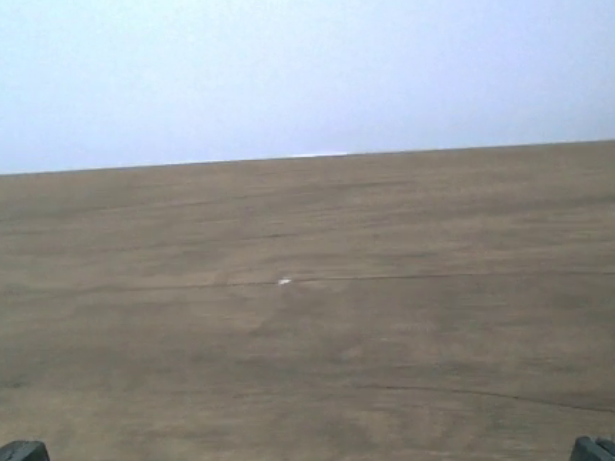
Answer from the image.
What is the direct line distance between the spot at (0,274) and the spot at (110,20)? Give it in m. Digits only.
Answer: 0.218
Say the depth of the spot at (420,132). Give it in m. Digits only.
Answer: 0.491
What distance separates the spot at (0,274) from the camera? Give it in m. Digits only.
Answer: 0.352
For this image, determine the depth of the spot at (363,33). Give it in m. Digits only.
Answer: 0.447
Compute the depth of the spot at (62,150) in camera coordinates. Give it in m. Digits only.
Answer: 0.509
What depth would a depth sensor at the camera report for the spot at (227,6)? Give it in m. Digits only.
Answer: 0.438
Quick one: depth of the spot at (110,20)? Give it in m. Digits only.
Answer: 0.445
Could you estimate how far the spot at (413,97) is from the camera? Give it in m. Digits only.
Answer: 0.474
